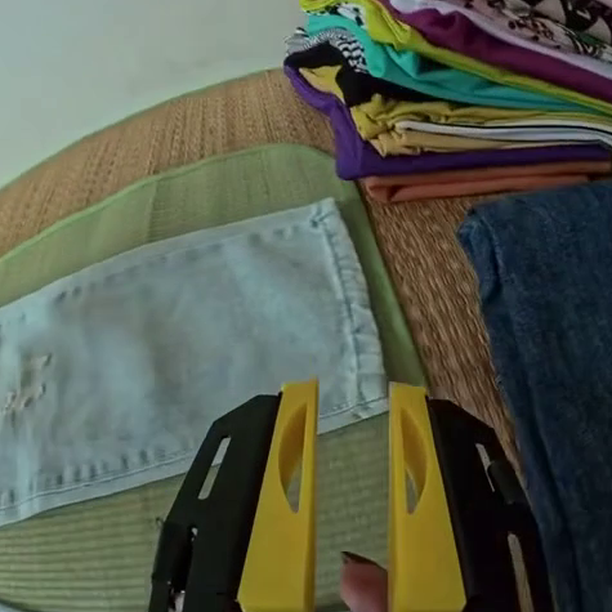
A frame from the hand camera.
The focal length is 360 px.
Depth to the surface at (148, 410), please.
Around 257 mm
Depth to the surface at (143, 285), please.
Around 335 mm
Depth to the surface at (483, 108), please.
Around 279 mm
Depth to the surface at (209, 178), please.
Around 425 mm
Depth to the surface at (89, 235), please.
Around 414 mm
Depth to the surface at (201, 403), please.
Around 252 mm
